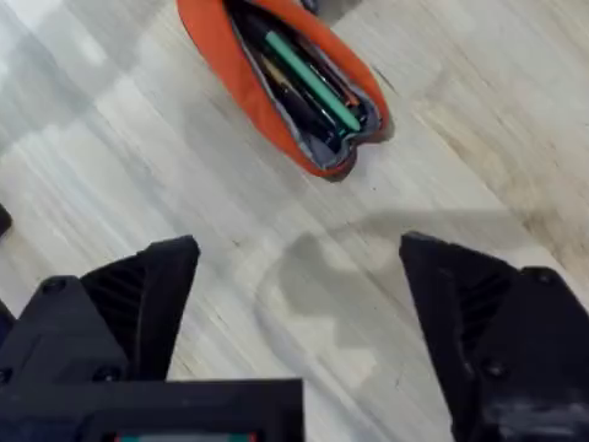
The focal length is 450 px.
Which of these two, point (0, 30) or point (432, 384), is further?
point (0, 30)

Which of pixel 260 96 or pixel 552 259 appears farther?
pixel 552 259

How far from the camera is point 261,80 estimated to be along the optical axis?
13.71 inches

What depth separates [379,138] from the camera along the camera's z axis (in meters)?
0.417

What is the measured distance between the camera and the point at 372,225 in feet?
1.384

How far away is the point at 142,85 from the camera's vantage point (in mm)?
452

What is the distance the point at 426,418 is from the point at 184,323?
0.821 feet

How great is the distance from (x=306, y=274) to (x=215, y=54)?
21.6 centimetres

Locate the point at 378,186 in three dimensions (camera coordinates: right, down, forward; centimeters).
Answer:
(7.9, -3.3, 41.9)

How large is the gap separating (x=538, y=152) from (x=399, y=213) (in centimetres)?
13.2

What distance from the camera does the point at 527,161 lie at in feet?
1.305

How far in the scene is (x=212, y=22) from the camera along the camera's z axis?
363mm

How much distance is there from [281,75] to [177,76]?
118 millimetres

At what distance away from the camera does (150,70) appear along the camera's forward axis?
1.475 feet

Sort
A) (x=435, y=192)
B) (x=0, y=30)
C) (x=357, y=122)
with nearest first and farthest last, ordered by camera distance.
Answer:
(x=357, y=122) → (x=435, y=192) → (x=0, y=30)

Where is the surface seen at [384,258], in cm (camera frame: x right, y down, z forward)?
(8.5, 3.5, 42.2)

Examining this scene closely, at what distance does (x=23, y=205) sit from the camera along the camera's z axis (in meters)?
0.478

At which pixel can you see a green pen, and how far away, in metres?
(313, 82), 0.384 metres
